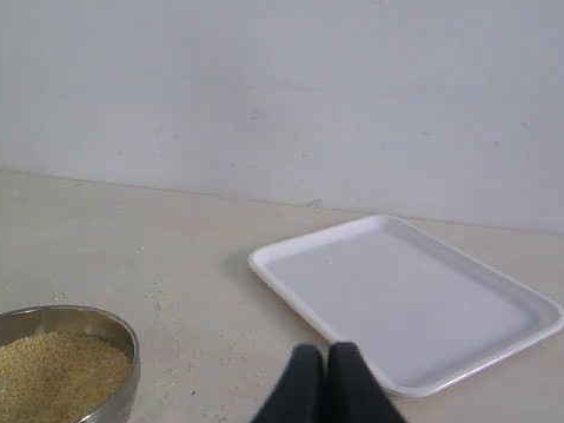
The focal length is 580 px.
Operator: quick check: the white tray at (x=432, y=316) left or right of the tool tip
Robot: Right.
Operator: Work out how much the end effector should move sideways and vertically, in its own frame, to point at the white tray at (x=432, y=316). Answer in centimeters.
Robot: Right 9.3cm; down 16.8cm.
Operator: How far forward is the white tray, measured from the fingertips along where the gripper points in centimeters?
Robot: 33.8cm.
